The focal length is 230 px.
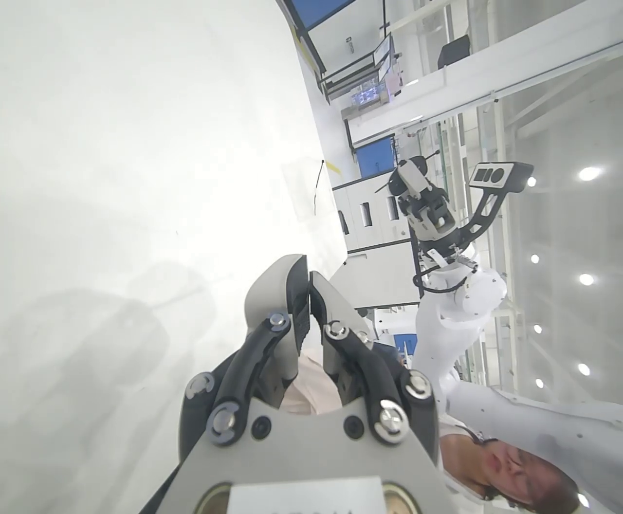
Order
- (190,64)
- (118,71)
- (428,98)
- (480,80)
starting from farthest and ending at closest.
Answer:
(428,98), (480,80), (190,64), (118,71)

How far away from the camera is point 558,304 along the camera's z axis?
10.078 ft

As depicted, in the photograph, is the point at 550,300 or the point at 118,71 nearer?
the point at 118,71

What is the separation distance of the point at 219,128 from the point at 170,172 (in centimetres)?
9.4

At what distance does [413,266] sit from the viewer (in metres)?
1.215

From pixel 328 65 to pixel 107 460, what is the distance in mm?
3839

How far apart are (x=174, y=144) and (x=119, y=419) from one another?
0.615 ft

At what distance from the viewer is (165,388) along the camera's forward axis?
13.6cm

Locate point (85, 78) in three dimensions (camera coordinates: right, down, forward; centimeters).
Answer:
(-13.0, -11.3, 12.2)

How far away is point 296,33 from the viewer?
2085 millimetres

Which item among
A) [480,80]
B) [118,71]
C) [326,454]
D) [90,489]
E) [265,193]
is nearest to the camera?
[326,454]

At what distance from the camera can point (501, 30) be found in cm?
266.3

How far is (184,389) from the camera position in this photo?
5.77 inches

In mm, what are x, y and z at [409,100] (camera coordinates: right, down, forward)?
(1494, -2530, 3212)

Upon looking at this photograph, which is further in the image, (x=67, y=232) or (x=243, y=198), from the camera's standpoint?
(x=243, y=198)

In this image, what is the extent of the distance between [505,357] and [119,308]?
577.4 centimetres

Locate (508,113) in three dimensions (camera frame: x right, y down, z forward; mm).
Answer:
(3092, -2440, 3280)

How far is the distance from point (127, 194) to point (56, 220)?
0.040m

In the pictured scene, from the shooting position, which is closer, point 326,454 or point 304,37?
point 326,454

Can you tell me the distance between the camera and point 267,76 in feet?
1.151

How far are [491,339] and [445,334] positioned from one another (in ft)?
16.910

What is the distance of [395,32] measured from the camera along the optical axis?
10.675 ft

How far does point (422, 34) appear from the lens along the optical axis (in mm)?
3308
